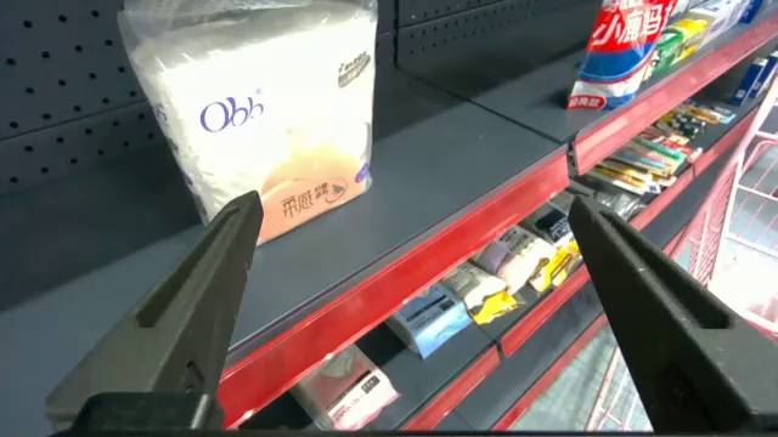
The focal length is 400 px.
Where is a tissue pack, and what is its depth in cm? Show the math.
Location: (263, 115)
Endpoints: (157, 121), (372, 121)
Span in pixels = 372 - 157 = 215 px
Real span ≈ 16.0 cm
Depth = focal length · real span / span in pixels = 400 · 16.0 / 215 = 29.8 cm
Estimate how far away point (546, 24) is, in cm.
78.3
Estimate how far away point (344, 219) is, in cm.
36.7
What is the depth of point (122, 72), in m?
0.424
